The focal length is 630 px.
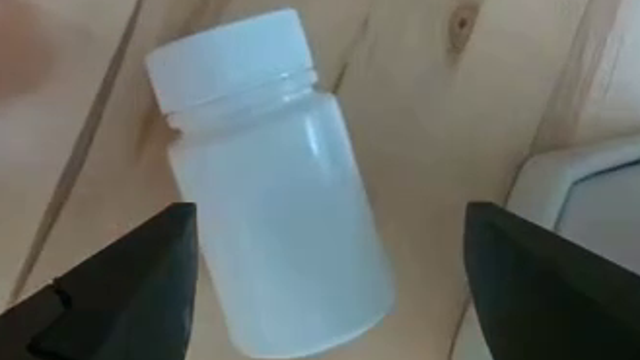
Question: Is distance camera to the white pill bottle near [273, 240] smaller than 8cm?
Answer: No

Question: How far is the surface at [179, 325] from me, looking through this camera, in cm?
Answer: 9.3cm

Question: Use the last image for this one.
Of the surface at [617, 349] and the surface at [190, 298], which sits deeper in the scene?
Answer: The surface at [190, 298]

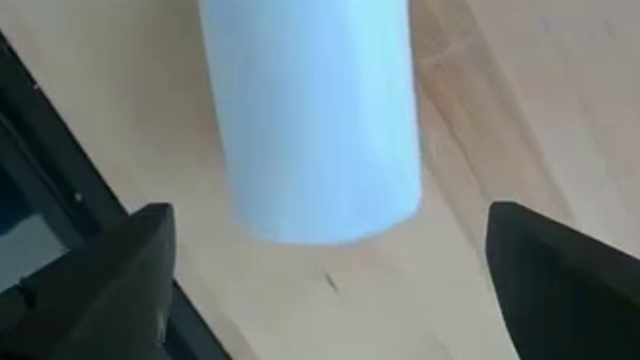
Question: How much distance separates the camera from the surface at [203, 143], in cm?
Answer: 14.9cm

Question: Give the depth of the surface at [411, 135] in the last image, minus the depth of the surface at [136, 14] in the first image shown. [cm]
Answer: -3.2cm

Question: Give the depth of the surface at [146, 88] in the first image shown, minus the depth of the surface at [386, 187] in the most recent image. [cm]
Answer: 3.8cm

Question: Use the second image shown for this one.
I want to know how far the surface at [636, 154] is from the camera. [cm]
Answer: 15.1cm

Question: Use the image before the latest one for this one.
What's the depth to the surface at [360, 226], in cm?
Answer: 13.9cm

